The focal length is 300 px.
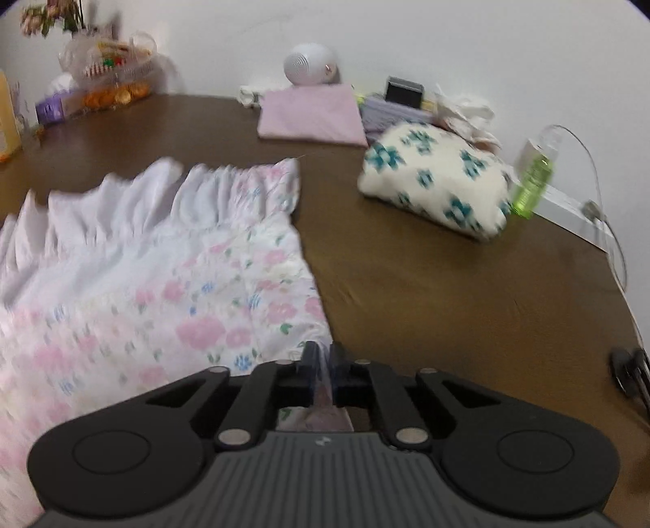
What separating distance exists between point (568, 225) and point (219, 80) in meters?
0.69

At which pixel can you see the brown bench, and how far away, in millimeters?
(447, 293), 224 millimeters

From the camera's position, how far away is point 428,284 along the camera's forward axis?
228mm

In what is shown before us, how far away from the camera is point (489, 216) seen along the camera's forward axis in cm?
24.1

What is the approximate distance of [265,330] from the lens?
166 mm

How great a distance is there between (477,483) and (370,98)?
1.510ft

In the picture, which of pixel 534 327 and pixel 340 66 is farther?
pixel 340 66

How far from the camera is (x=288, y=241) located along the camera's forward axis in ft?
0.76

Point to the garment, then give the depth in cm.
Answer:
[171,293], 19.2 cm

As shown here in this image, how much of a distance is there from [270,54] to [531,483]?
617 mm

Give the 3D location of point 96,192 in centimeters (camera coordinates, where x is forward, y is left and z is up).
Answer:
(23.8, 23.7, 8.8)

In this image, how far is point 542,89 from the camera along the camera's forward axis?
0.29 metres

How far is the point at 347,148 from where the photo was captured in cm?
38.0

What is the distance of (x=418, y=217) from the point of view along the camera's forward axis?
0.943 feet

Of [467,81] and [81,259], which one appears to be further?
[467,81]

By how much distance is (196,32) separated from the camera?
44.0cm

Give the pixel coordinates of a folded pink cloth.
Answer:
(313,116)

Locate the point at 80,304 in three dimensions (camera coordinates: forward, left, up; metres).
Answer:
(0.171, 0.183, -0.020)

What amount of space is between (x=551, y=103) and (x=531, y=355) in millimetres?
382

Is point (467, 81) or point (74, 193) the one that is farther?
point (467, 81)
